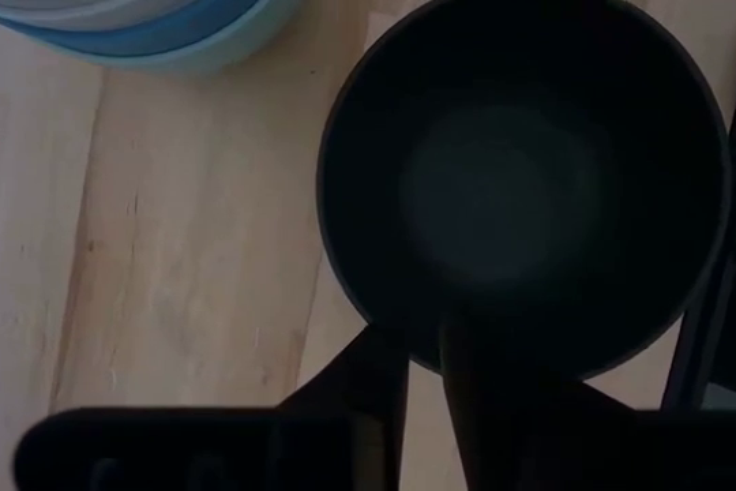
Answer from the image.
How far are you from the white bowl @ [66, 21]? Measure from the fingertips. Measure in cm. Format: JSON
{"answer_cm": 14.9}

